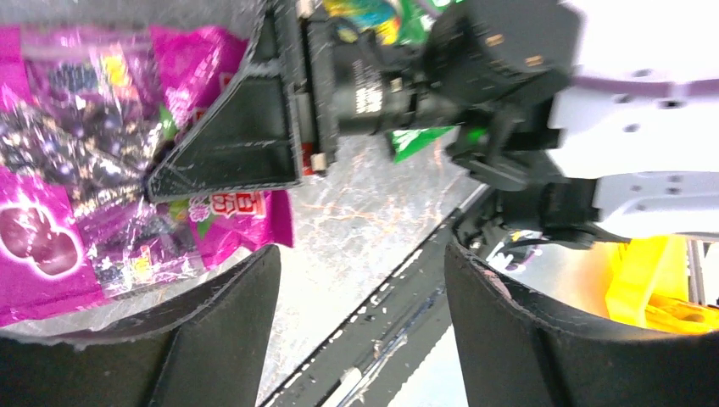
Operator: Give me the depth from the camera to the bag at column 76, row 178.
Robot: It's about 165 millimeters away.
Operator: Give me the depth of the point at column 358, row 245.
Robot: It's about 356 millimeters away.
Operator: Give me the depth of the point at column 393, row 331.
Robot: It's about 390 millimeters away.
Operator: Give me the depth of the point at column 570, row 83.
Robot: It's about 181 millimeters away.
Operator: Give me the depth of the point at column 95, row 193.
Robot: It's about 169 millimeters away.
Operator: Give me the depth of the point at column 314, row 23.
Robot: It's about 186 millimeters away.
